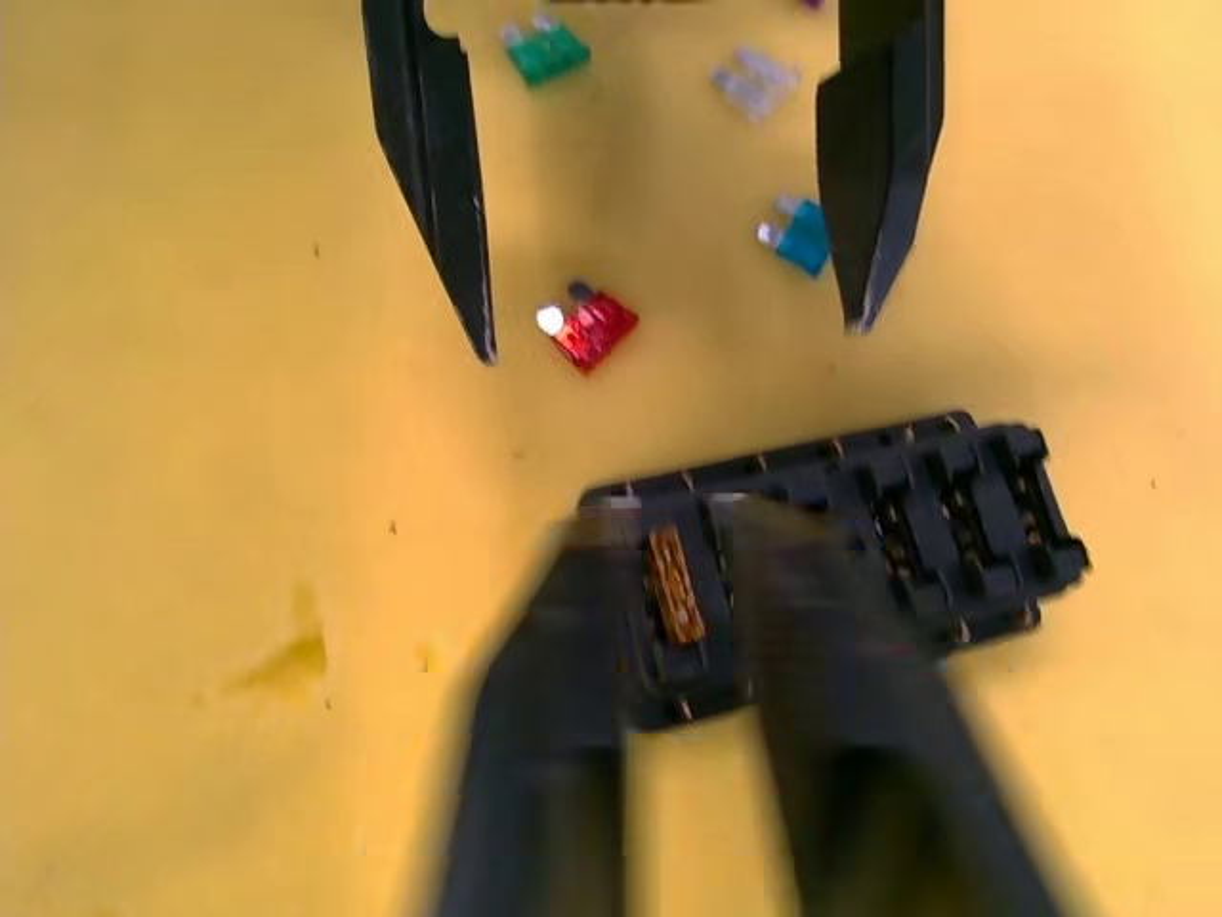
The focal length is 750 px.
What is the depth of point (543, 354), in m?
0.172
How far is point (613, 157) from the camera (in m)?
0.189
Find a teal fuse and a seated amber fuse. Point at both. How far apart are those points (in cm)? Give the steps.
Teal fuse: pixel (804, 243), depth: about 18.3 cm
Seated amber fuse: pixel (680, 616), depth: about 13.6 cm
Gap across the image: about 8.9 cm
Depth gap = 18.3 - 13.6 = 4.7 cm
Distance = sqrt(gap across the image^2 + depth gap^2) = sqrt(8.9^2 + 4.7^2) = 10.1 cm
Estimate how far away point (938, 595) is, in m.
0.148
